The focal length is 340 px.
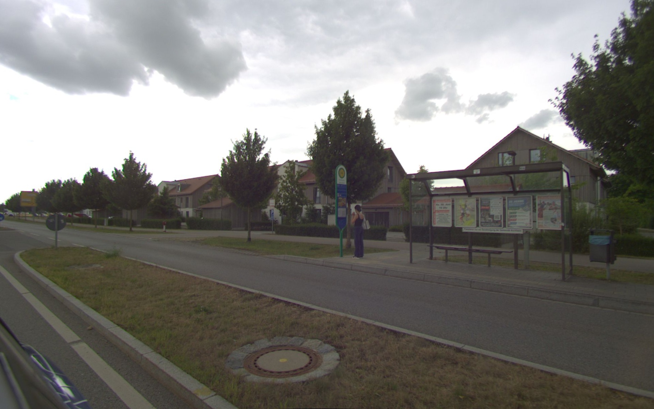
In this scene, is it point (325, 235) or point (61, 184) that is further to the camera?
point (61, 184)

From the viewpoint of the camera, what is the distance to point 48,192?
55775 millimetres

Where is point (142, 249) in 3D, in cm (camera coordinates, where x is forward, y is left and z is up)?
(1350, 712, -178)

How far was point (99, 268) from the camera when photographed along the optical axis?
831cm

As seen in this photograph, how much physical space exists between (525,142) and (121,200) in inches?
1529

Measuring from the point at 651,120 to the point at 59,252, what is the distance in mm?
16994

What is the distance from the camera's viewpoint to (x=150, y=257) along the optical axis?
11.1 metres

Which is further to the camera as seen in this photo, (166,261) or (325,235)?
(325,235)

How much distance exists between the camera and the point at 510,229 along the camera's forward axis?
9.31 metres

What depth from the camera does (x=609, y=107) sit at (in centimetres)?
775

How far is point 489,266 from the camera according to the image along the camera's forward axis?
9.49m

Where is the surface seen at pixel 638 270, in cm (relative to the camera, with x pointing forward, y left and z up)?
(905, -842, -174)

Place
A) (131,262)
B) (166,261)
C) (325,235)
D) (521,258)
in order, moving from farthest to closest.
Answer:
(325,235), (521,258), (166,261), (131,262)

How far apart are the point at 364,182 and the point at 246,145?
905 cm

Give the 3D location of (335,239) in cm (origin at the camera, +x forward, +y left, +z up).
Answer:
(2108, -86, -218)

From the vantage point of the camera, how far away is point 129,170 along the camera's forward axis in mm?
32585

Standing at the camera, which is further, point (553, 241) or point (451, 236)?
point (451, 236)

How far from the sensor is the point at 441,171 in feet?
29.7

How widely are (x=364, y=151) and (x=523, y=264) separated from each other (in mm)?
6973

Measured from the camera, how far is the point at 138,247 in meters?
14.3

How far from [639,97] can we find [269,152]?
16.0 metres

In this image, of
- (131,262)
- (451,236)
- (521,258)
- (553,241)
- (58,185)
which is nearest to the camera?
(131,262)

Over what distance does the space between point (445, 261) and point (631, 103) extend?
5.61m
